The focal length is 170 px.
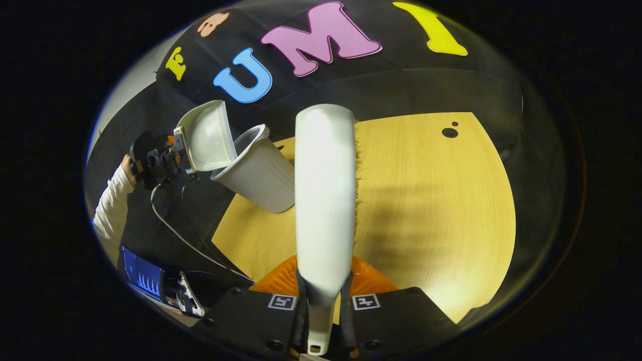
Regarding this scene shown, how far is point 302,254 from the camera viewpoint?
9.0cm

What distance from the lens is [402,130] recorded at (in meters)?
0.471

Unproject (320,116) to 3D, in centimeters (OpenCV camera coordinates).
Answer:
(-0.1, -4.2, 8.1)

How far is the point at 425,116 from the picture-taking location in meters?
0.460

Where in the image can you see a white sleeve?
[111,200]

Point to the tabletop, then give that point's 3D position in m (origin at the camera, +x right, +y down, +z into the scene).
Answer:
(431, 210), at (0.228, 0.062, 0.274)

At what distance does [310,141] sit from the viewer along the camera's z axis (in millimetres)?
83

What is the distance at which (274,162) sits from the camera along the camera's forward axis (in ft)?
1.420

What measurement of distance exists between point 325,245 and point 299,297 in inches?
1.50

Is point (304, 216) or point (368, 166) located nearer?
point (304, 216)

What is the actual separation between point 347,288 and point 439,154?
0.431 m

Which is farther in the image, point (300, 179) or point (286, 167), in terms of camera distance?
point (286, 167)

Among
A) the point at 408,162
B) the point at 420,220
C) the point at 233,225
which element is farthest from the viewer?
the point at 233,225

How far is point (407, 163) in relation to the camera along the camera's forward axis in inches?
15.01

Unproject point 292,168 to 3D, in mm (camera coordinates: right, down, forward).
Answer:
(-93, -57, 505)

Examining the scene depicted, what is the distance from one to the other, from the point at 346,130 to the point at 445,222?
30.4 centimetres

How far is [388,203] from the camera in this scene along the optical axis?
0.340 m

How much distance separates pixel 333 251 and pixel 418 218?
0.276m

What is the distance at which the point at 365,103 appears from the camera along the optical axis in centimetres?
53.8

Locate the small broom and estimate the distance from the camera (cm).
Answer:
(325, 200), 8.3 cm
